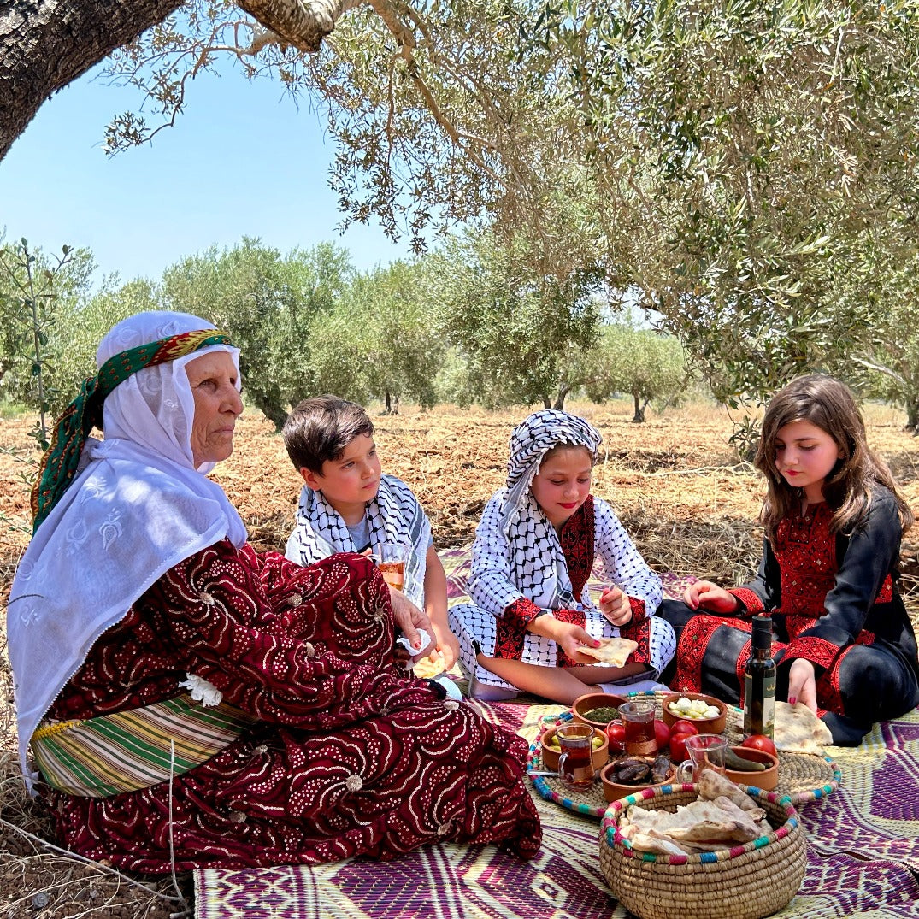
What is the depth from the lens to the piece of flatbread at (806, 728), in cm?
310.9
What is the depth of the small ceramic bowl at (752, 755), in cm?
273.8
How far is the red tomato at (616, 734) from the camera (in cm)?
309.8
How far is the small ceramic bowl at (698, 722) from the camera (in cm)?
315.4
